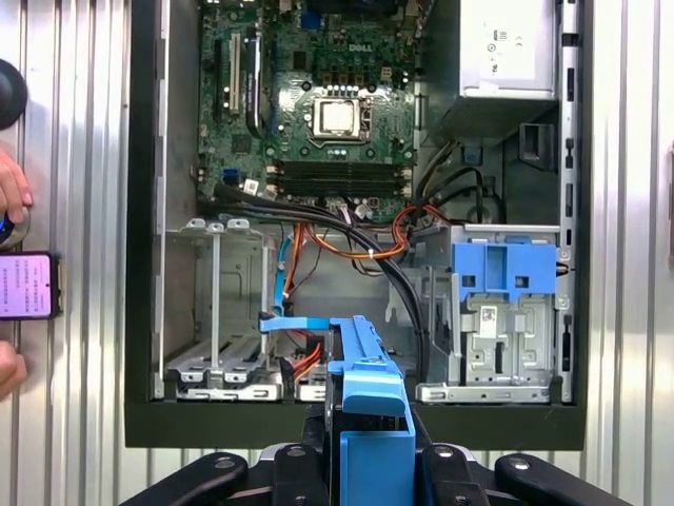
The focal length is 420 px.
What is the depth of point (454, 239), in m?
0.329
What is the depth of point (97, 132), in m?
0.485
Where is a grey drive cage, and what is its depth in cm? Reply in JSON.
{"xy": [507, 327], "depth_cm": 33.0}
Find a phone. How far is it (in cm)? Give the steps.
Location: (27, 285)
Endpoints: (30, 251), (30, 319)
Apparent span = 319 - 251 = 68 px
Physical span ~ 7.8 cm
Depth = focal length * physical span / apparent span = 420 * 7.8 / 68 = 48.2 cm
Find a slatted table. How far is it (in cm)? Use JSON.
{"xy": [85, 212], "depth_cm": 48.3}
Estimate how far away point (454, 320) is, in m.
0.323
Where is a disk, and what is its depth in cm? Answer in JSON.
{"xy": [369, 385], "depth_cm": 11.5}
